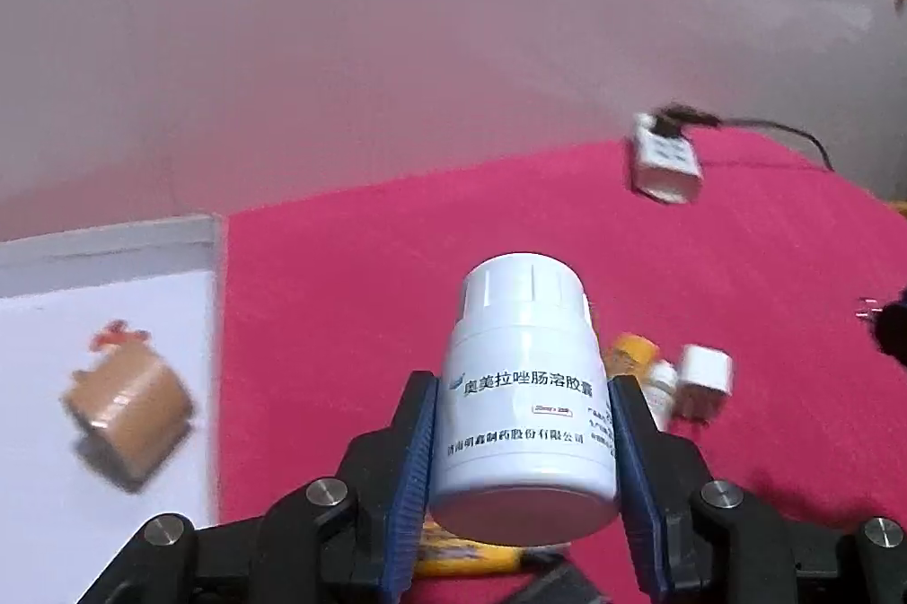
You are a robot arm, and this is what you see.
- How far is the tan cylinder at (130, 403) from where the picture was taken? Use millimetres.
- Roughly 191 millimetres.
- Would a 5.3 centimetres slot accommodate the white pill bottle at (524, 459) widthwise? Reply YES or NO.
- YES.
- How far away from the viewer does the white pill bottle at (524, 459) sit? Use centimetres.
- Roughly 8.6 centimetres.
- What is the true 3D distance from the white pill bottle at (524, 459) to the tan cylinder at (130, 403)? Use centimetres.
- Roughly 20.2 centimetres.
